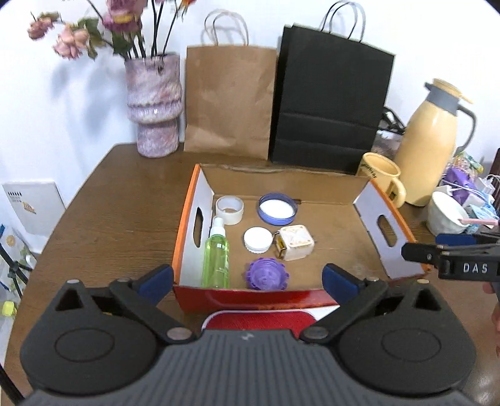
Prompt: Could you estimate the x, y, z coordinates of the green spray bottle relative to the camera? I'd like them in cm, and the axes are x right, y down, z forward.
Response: (-4.0, 6.4, 28.5)

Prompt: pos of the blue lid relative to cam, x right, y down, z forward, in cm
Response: (4.8, 0.2, 39.8)

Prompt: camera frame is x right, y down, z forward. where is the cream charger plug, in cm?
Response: (6.4, 4.9, 31.1)

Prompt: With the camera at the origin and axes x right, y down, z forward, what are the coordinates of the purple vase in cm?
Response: (-19.6, -21.2, 42.8)

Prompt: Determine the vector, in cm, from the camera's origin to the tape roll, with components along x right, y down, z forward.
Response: (-3.1, 0.3, 38.0)

